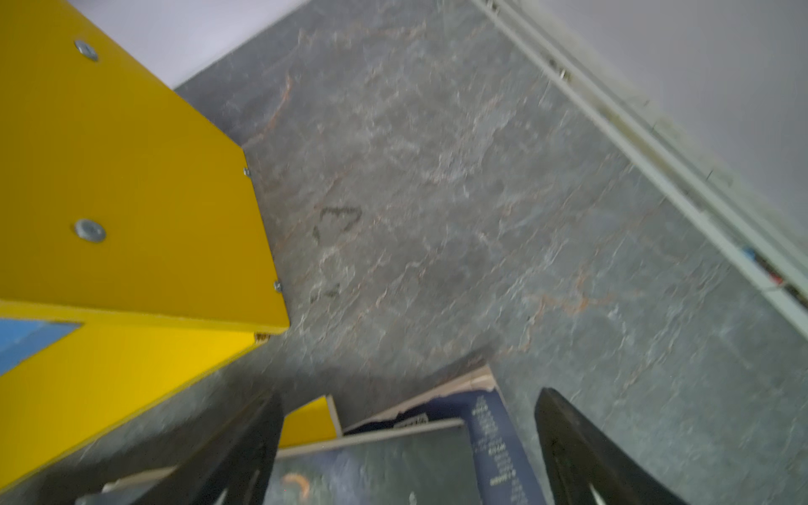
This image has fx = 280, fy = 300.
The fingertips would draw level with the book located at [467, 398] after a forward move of 0.060 metres.
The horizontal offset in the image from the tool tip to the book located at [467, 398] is 0.040 metres to the right.
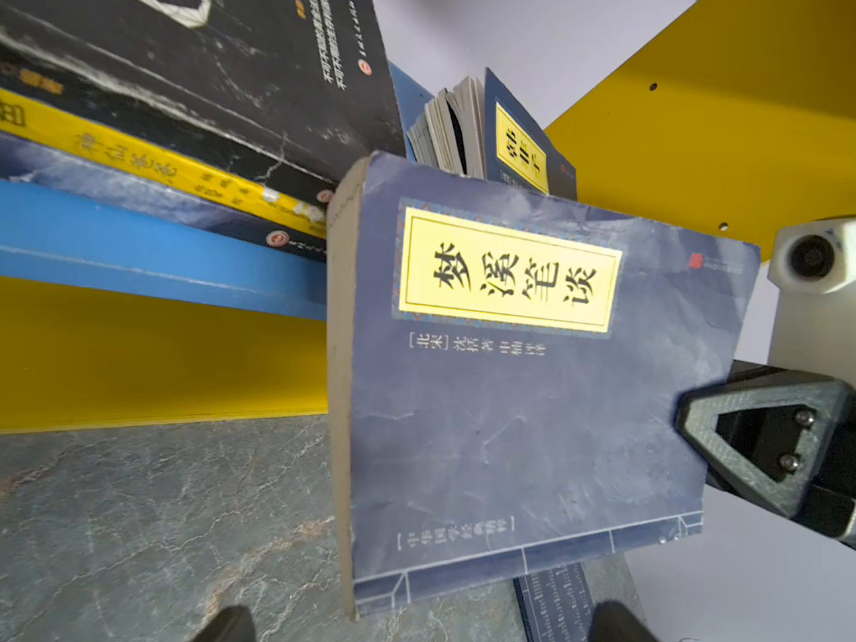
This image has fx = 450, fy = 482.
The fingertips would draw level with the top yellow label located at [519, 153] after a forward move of 0.252 metres.
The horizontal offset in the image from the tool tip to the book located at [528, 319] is 0.043 metres to the right.
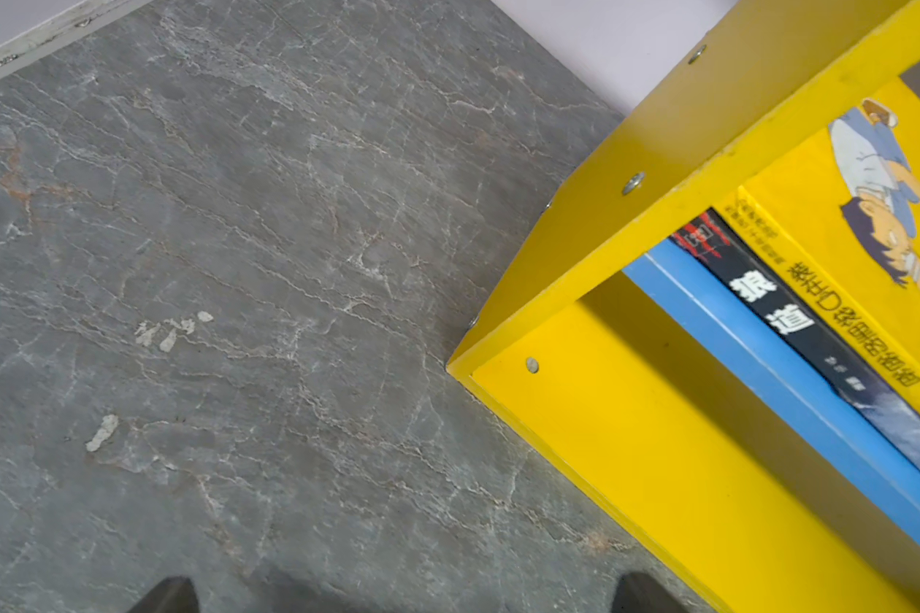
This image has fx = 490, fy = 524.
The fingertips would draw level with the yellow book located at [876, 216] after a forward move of 0.125 metres.
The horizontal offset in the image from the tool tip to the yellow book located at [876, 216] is 0.190 metres to the right.
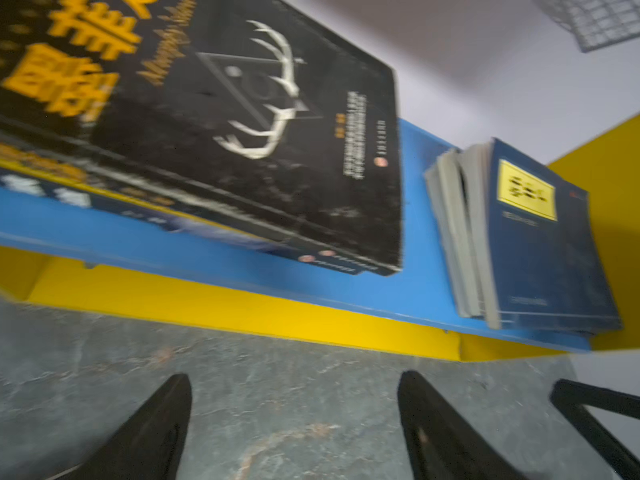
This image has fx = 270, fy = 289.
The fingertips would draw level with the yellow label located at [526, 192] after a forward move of 0.151 metres.
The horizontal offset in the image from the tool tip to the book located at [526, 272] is 0.182 metres to the right.
